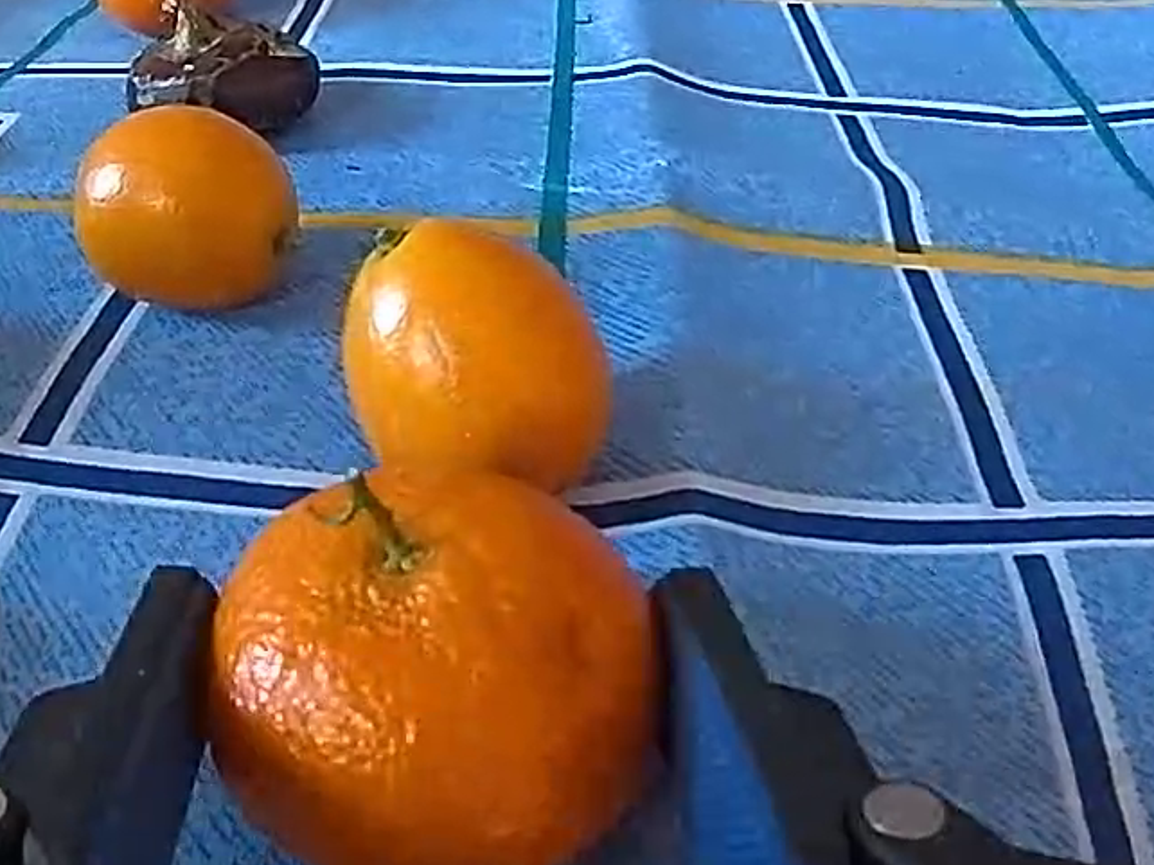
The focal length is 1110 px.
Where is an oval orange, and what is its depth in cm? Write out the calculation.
Position in the image: (477, 351)
Endpoints: (341, 343), (609, 368)
Size in pixels = √((609 − 341)² + (368 − 343)²) = 269 px
True size ≈ 3.6 cm
Distance = focal length × true size ÷ size in pixels = 1110 × 3.6 ÷ 269 = 14.9 cm
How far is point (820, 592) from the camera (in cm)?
14.1
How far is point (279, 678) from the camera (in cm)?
9.6
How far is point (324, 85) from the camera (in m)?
0.28
